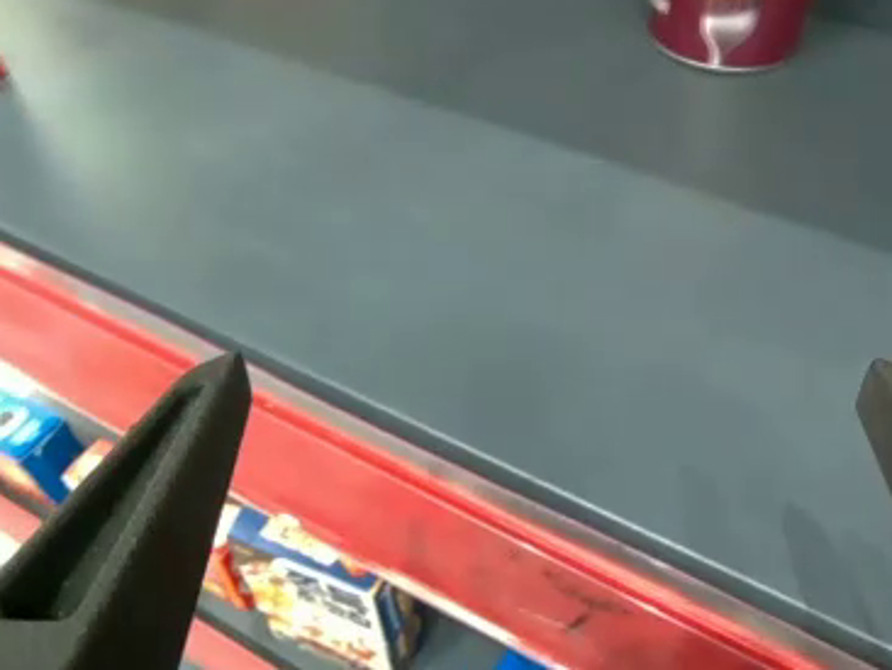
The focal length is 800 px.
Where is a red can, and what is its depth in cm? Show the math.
Position in the image: (727, 20)
Opposite edges: (651, 19), (805, 19)
Size in the image = 805 - 651 = 154 px
Real size: about 6.1 cm
Distance = focal length * real size / size in the image = 800 * 6.1 / 154 = 31.7 cm
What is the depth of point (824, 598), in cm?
17.8
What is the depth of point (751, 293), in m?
0.24
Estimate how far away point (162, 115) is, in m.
0.30
